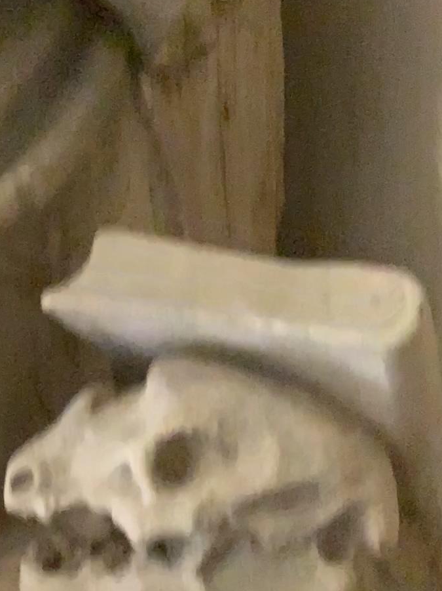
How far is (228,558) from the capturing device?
1.01 metres

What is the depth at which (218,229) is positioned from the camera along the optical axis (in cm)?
153

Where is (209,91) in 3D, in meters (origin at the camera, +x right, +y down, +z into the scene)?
(-0.02, -0.29, 1.53)

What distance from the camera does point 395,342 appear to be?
95cm

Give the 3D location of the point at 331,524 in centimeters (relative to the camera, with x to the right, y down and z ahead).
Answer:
(11, 22, 101)

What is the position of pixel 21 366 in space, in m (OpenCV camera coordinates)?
(-0.25, 0.09, 1.29)

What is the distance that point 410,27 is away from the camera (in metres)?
1.77

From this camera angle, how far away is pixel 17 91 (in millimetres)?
1218

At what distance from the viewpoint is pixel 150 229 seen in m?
1.42

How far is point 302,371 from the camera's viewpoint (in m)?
1.05

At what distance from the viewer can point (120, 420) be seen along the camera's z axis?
105 cm

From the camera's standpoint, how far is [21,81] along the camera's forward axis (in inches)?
48.3
